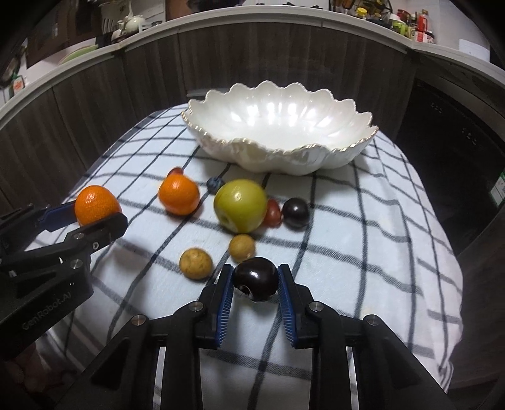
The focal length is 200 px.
Between the dark glossy plum at (256, 279) and the checked cloth at (363, 221), the one more in the foreground is the dark glossy plum.
For the dark glossy plum at (256, 279), the width is 2.6 centimetres.
